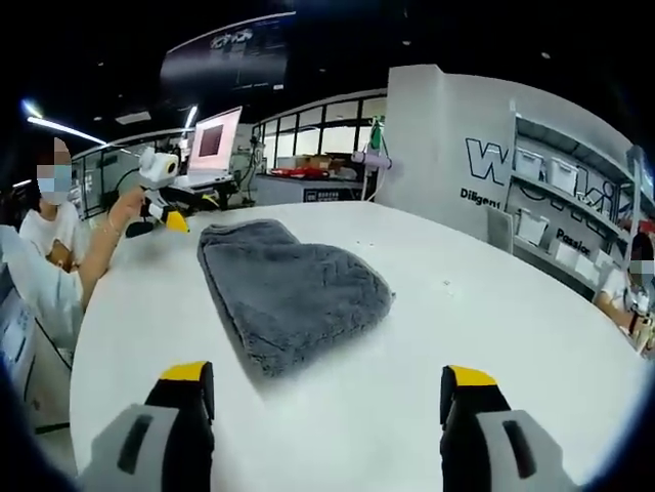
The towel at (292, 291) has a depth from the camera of 10in.
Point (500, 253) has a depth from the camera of 24in.
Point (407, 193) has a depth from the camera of 96in.
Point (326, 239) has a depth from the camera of 21in.
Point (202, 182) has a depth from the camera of 21in.
